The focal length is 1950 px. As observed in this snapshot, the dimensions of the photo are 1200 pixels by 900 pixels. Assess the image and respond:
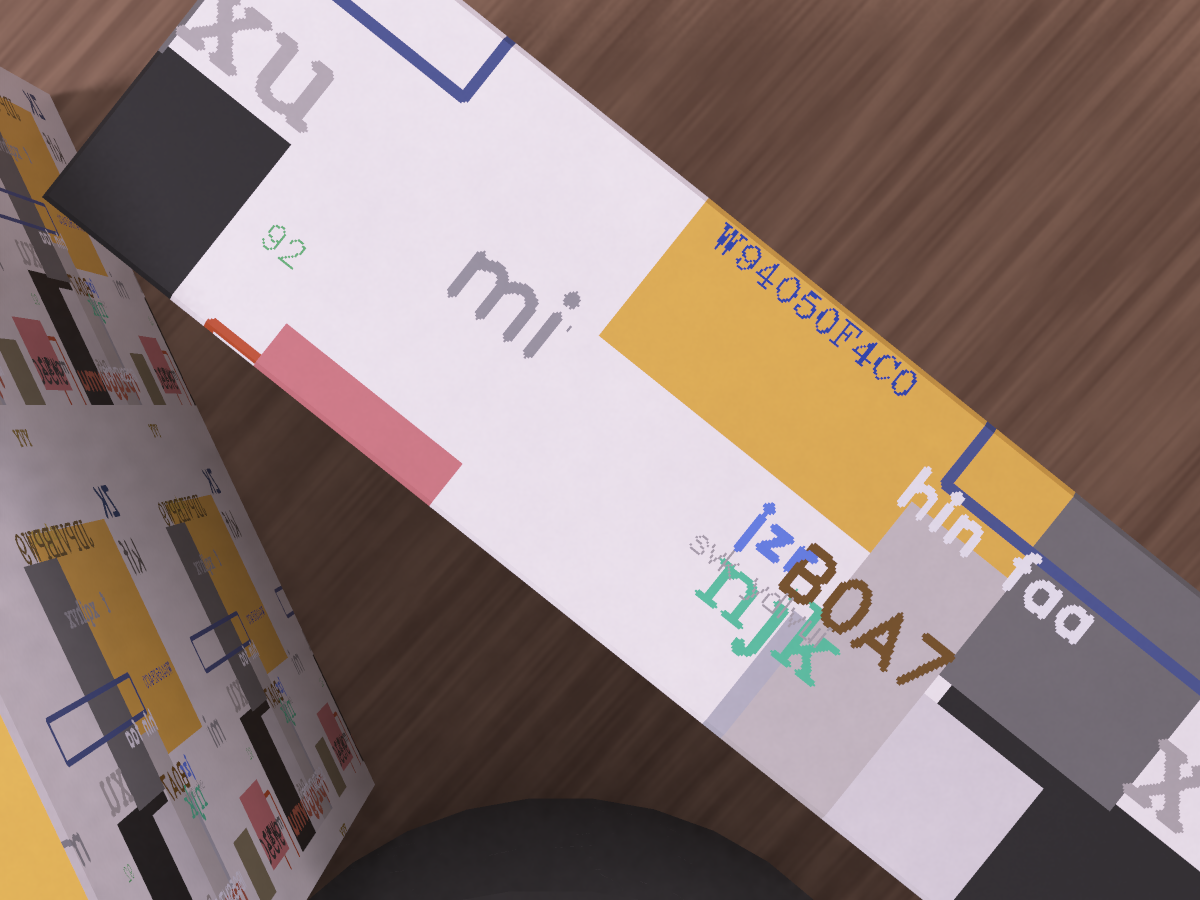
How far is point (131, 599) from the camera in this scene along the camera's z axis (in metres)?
0.317

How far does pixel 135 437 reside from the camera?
37.0cm

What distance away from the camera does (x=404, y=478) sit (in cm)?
27.9

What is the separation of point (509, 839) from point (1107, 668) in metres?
0.156

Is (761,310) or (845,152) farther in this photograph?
(845,152)

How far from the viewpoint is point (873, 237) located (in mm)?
440

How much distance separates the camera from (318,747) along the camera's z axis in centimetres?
40.2

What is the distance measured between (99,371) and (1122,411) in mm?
225

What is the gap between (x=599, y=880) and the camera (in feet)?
1.174

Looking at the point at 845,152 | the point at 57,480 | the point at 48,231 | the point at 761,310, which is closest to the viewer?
the point at 761,310

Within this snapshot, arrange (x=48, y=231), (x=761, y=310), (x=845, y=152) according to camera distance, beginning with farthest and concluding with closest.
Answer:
(x=845, y=152)
(x=48, y=231)
(x=761, y=310)

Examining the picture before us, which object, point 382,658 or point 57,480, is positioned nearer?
point 57,480

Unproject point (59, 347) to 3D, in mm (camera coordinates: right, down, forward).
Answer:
(-96, -18, 346)

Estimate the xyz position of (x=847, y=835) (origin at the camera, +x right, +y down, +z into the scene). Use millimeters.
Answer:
(36, 56, 280)

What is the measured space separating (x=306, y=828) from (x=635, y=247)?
14.2 cm

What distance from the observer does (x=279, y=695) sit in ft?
1.277

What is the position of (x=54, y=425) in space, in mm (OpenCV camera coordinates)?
(-90, -4, 320)

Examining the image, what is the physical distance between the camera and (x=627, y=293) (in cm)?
27.8

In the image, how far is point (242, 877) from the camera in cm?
30.7

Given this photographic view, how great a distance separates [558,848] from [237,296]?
0.504ft

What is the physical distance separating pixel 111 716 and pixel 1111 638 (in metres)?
0.144

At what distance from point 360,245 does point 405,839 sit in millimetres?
192
